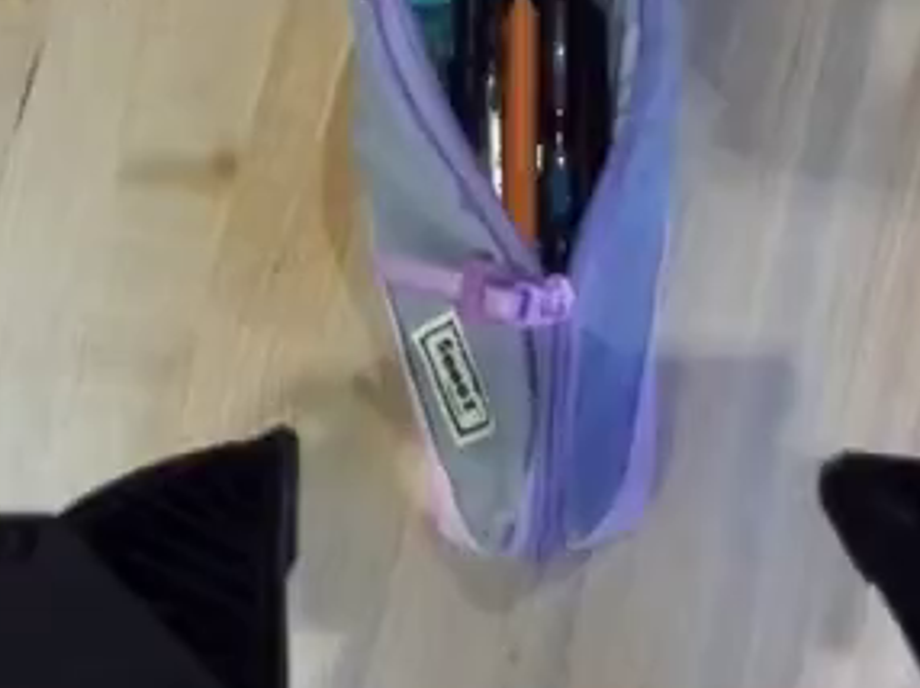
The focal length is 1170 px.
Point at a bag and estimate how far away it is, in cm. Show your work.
Position in the image: (525, 339)
Edges: (369, 200), (668, 194)
Apparent size = sqrt((668 - 369)**2 + (200 - 194)**2) = 299 px
Physical size ~ 8.9 cm
Depth = focal length * physical size / apparent size = 1170 * 8.9 / 299 = 34.8 cm
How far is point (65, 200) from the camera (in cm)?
44.8
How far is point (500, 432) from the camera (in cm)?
35.0
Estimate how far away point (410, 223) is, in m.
0.35
